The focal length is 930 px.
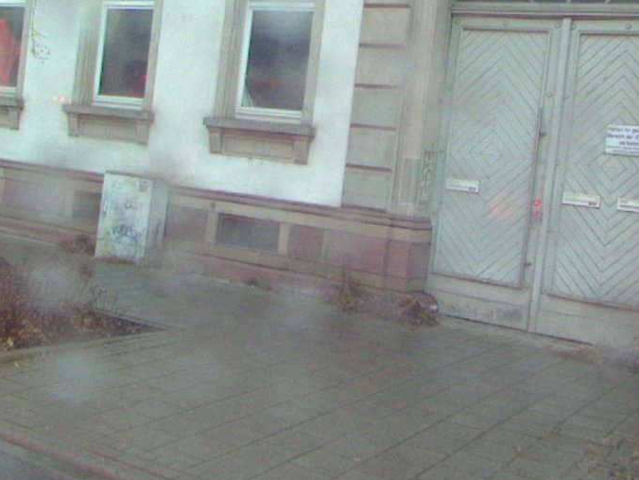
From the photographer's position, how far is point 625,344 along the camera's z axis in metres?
9.18

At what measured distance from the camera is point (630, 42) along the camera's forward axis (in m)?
9.17

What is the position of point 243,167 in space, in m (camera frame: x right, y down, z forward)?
(-0.90, -0.84, 11.01)

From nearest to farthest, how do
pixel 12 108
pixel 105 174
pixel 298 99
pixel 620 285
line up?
pixel 620 285 < pixel 298 99 < pixel 105 174 < pixel 12 108

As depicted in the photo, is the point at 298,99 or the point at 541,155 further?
the point at 298,99

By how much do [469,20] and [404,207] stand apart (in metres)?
2.09

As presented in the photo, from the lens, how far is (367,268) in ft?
32.9

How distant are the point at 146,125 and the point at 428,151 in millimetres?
3780

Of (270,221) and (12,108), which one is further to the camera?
(12,108)

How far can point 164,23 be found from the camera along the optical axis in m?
11.6

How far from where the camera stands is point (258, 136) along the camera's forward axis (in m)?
10.9

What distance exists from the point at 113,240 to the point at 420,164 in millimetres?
3993

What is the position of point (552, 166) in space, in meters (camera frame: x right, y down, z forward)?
(2.38, -0.74, 9.54)

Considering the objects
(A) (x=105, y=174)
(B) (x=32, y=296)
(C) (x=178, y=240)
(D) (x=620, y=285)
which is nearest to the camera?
(B) (x=32, y=296)

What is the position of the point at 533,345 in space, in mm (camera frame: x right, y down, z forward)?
(2022, 946, 8938)

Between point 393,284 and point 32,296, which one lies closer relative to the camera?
point 32,296

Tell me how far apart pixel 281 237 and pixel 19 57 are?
528 centimetres

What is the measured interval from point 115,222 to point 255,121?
2127mm

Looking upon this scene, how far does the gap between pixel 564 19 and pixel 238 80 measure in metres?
3.91

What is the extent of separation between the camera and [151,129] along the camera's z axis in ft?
38.4

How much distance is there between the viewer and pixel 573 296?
9.46 metres

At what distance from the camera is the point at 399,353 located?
7852 mm

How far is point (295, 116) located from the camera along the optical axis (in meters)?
10.9
